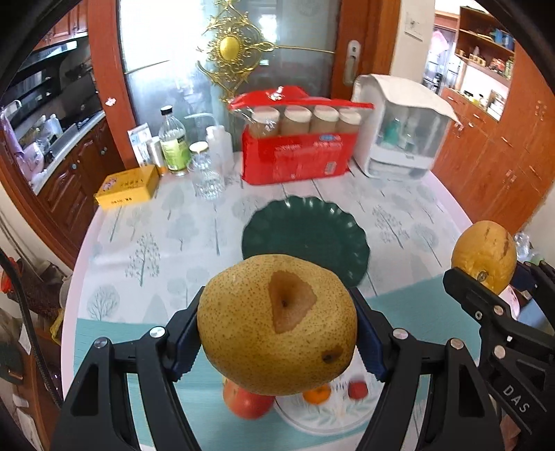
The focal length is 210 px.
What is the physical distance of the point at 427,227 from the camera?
45.7 centimetres

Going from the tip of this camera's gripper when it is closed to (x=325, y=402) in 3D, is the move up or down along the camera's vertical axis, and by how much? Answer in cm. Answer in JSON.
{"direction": "down", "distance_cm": 21.4}

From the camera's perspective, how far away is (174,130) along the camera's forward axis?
457 millimetres

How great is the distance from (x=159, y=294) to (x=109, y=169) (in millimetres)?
1726

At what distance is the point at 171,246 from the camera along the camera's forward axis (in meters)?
0.398

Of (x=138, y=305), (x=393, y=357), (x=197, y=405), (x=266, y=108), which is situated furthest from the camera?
(x=266, y=108)

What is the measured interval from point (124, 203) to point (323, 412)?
0.635 m

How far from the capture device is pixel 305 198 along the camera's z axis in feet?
1.501

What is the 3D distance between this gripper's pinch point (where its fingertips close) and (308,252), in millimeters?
272

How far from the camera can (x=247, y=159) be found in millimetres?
452

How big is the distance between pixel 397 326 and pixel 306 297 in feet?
1.104

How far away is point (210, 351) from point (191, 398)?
0.909ft

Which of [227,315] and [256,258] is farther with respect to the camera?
[256,258]

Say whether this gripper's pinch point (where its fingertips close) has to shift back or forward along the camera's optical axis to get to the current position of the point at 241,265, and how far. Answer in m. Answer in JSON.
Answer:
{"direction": "back", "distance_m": 0.041}

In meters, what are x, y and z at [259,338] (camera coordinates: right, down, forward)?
(-0.006, 0.035, 0.067)

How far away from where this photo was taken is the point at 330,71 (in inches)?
18.96

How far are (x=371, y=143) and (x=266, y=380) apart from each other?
0.555m

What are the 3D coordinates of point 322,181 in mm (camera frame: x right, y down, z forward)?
(122, -140, 538)

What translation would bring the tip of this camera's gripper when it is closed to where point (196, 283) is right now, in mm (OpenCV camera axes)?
(-141, 51, 225)

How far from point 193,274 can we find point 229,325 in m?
0.327

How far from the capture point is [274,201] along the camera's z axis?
446mm

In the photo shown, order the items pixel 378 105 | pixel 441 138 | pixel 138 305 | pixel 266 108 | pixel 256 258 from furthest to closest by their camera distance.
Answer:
1. pixel 441 138
2. pixel 378 105
3. pixel 266 108
4. pixel 138 305
5. pixel 256 258

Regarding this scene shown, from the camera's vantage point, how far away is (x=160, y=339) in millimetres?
67

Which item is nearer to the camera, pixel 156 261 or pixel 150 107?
pixel 156 261

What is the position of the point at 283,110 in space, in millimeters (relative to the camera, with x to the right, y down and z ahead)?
(16, -251, 380)

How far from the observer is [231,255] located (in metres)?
0.394

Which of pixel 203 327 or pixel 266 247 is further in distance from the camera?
pixel 266 247
